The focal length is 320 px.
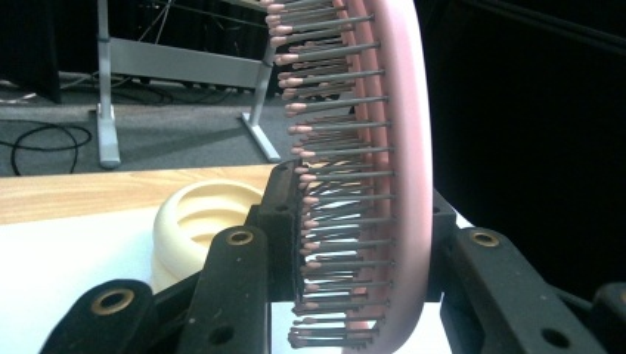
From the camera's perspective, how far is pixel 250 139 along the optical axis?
1.819 m

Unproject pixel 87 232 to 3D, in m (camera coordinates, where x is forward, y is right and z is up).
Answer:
(0.304, -0.215, -0.052)

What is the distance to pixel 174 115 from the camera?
5.775 feet

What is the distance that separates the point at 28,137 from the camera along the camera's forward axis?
126.7 centimetres

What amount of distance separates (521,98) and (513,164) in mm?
226

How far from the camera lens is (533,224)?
104.3cm

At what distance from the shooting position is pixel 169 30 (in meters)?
1.584

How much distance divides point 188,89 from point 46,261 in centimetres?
200.4

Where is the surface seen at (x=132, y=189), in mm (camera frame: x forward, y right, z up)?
(393, -223, -15)

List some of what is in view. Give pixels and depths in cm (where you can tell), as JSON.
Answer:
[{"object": "bristled brush", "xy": [384, 148]}, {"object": "holder", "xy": [195, 221], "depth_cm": 27.4}]

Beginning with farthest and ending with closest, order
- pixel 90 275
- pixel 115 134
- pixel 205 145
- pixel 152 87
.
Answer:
pixel 152 87
pixel 205 145
pixel 115 134
pixel 90 275

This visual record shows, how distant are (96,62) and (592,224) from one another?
2.145 meters

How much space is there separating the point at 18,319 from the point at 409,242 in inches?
11.62

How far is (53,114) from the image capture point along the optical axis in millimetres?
1428

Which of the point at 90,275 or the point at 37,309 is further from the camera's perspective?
the point at 90,275

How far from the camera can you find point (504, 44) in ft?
3.700

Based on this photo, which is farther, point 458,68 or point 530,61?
point 458,68

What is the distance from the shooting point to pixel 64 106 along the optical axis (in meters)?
1.496
